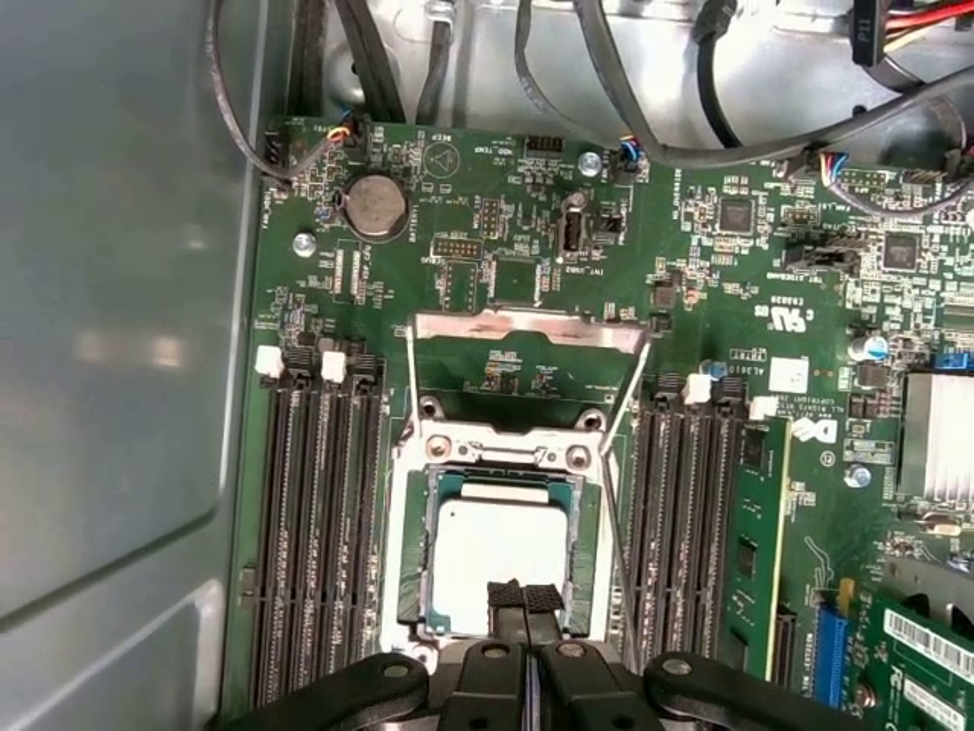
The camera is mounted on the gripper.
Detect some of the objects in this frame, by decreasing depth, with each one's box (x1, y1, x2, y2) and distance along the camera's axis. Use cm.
1. black cable: [286, 0, 326, 116]; 22.0 cm
2. black cable: [415, 21, 452, 125]; 21.7 cm
3. black cable: [335, 0, 406, 123]; 21.3 cm
4. black cable: [697, 34, 741, 148]; 20.8 cm
5. black memory slot: [250, 388, 291, 707]; 20.2 cm
6. black memory slot: [345, 385, 382, 662]; 20.2 cm
7. black memory slot: [288, 390, 329, 691]; 20.2 cm
8. black memory slot: [318, 390, 352, 675]; 20.1 cm
9. black memory slot: [272, 388, 314, 694]; 19.9 cm
10. metal CPU socket bracket: [380, 314, 650, 670]; 19.8 cm
11. blue connector: [813, 606, 848, 708]; 19.8 cm
12. silver heat sink: [899, 373, 974, 503]; 19.3 cm
13. green motherboard: [222, 122, 974, 728]; 19.3 cm
14. black cable: [826, 178, 974, 221]; 19.0 cm
15. black cable: [204, 0, 335, 180]; 16.1 cm
16. black cable: [574, 0, 974, 169]; 14.8 cm

